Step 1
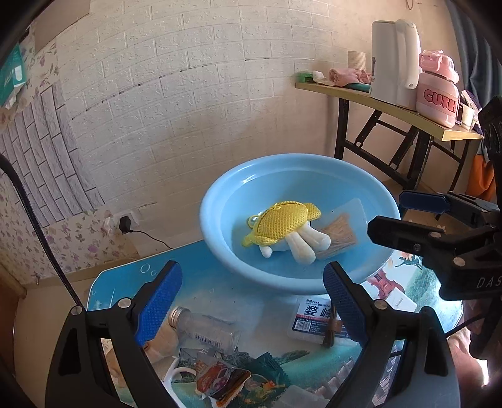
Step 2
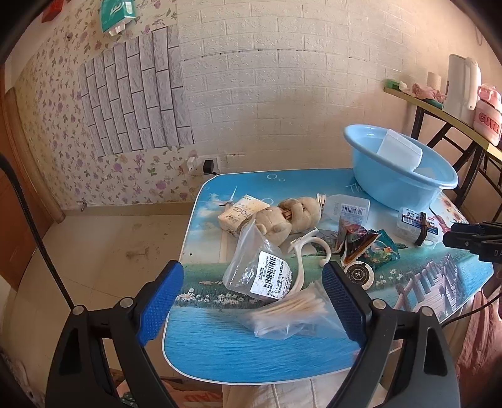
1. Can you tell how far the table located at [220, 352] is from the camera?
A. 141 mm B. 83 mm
A
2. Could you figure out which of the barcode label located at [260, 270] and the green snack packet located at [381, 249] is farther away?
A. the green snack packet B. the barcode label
A
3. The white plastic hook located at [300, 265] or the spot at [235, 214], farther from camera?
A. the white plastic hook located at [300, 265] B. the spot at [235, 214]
B
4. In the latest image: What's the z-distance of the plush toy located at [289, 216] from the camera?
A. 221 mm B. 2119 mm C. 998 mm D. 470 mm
A
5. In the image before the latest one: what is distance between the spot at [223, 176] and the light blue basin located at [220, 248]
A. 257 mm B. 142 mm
B
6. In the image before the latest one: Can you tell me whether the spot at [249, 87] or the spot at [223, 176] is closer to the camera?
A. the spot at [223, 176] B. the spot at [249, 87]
A
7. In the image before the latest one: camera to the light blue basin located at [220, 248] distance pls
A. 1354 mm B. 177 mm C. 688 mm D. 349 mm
B
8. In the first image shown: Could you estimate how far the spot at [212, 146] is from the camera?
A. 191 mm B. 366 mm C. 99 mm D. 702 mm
D
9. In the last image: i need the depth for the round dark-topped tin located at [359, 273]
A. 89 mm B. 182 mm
B
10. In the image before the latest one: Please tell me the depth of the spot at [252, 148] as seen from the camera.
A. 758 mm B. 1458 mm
A
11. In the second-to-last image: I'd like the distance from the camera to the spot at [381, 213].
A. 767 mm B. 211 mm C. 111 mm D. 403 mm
B
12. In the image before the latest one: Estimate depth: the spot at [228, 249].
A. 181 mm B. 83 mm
A
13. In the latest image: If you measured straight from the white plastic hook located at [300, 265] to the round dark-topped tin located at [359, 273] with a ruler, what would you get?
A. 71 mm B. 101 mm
A
